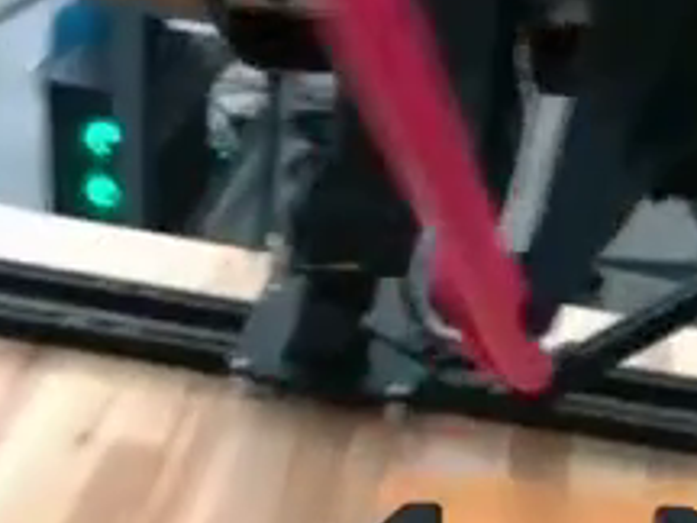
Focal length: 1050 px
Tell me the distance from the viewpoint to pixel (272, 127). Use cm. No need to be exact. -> 285 cm.
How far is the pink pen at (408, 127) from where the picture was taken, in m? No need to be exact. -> 0.14 m.
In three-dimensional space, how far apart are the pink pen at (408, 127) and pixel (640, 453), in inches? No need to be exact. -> 25 in.
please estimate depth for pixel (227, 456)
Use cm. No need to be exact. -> 67 cm.
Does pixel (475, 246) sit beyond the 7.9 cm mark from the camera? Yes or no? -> Yes.
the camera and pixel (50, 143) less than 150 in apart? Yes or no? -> Yes.
